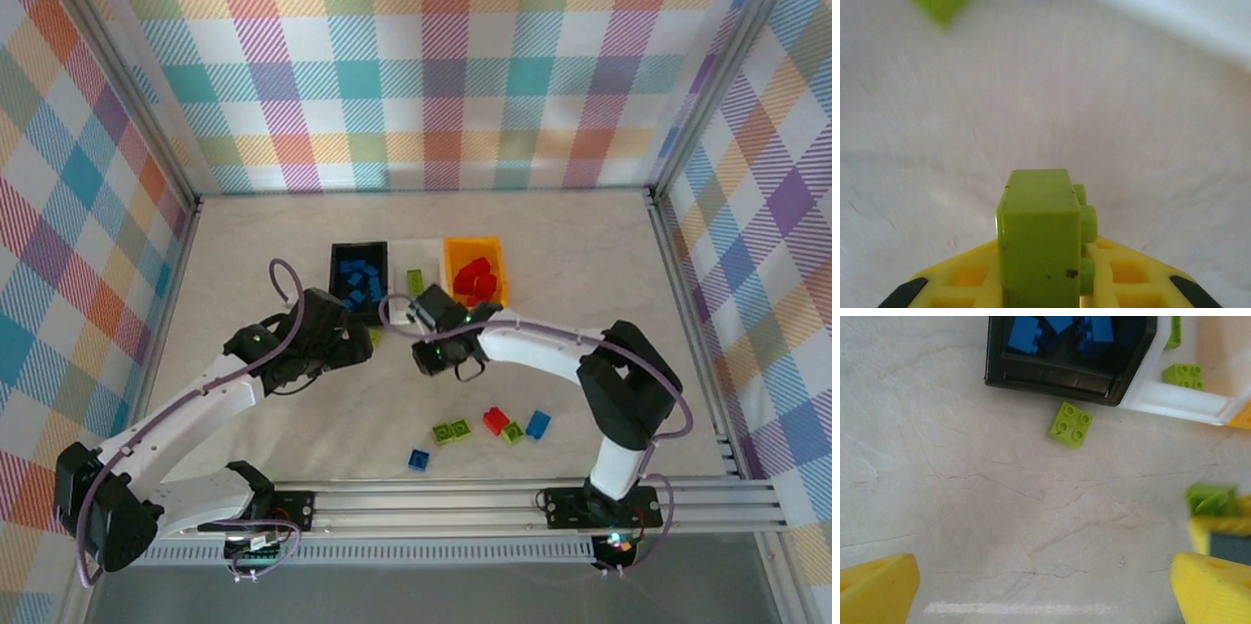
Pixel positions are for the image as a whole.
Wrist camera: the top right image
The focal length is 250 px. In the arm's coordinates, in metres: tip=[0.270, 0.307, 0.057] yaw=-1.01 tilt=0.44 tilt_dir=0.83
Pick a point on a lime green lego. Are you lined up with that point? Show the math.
Lime green lego: pixel (1036, 237)
Going straight down, the gripper lands at: (1046, 249)
Error right in the picture ≈ 0.001 m
Error up in the picture ≈ 0.017 m
Picture right, in the arm's axes = (cos(yaw), sin(yaw)) = (cos(-1.01), sin(-1.01)) = (0.532, -0.847)
Picture up, in the arm's axes = (-sin(yaw), cos(yaw)) = (0.847, 0.532)
Move = error right · picture right + error up · picture up = 0.001 · (0.532, -0.847) + 0.017 · (0.847, 0.532) = (0.015, 0.008) m
New position = tip + move = (0.270, 0.307) + (0.015, 0.008) = (0.285, 0.315) m
Length of the move = √(0.015² + 0.008²) = 0.017 m
Lined up (within 0.02 m)? 0.017 < 0.02, so yes
